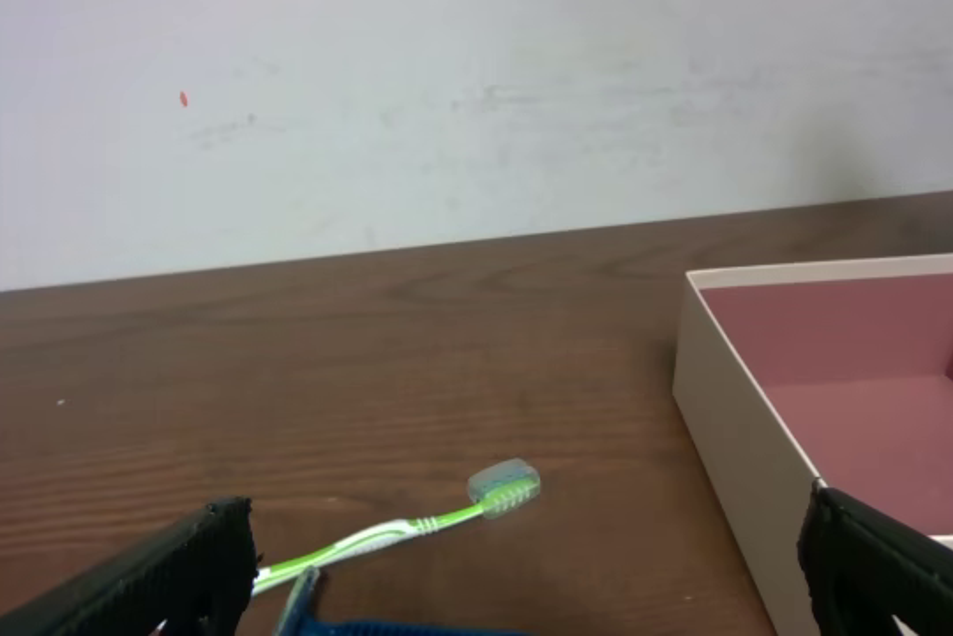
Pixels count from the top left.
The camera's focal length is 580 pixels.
**Question:** Seen from the wrist camera, is moving the box at [874, 378] toward the toothbrush at [505, 484] a move to the right or to the left?
**Answer:** Left

**Question:** The box at [874, 378] stays where it is. Does the toothbrush at [505, 484] need to move up or down in the image to get there?
**Answer:** Up

